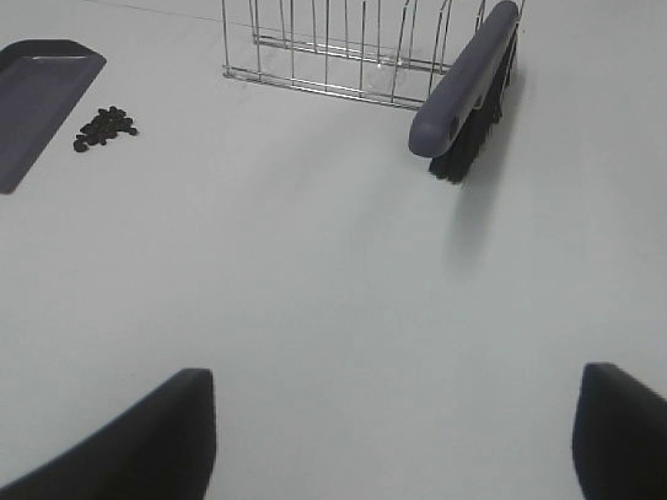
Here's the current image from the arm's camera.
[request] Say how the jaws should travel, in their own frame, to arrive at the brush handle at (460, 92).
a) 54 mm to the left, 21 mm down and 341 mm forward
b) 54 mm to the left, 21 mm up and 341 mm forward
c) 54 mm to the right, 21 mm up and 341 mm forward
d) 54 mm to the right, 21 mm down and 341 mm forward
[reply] c)
